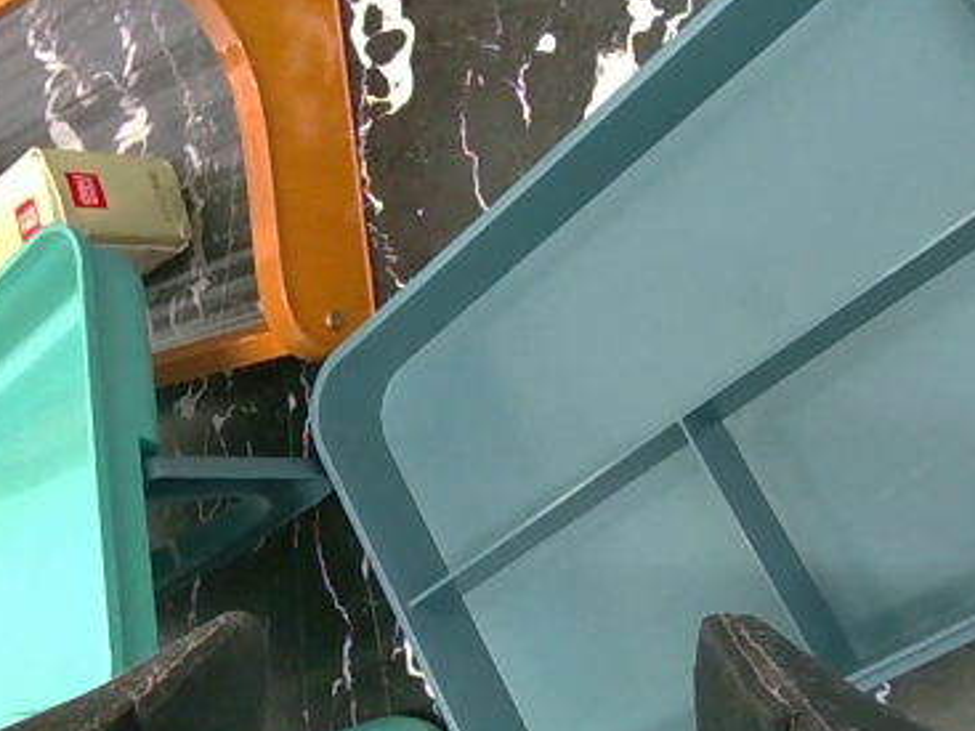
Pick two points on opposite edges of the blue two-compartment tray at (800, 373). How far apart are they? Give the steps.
Actual size ≈ 15.8 cm
Edge pixels: (635, 77), (914, 666)
Size in the image = √((914 − 635)² + (666 − 77)²) = 652 px
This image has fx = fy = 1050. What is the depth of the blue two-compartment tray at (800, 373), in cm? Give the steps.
Distance from the camera = focal length × actual size ÷ size in the image = 1050 × 15.8 ÷ 652 = 25.4 cm
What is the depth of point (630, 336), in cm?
29.2
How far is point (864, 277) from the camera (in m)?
0.256
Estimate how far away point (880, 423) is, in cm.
25.6
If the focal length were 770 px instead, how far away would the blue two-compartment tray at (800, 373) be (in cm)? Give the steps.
Distance from the camera = focal length × actual size ÷ size in the image = 770 × 15.8 ÷ 652 = 18.7 cm
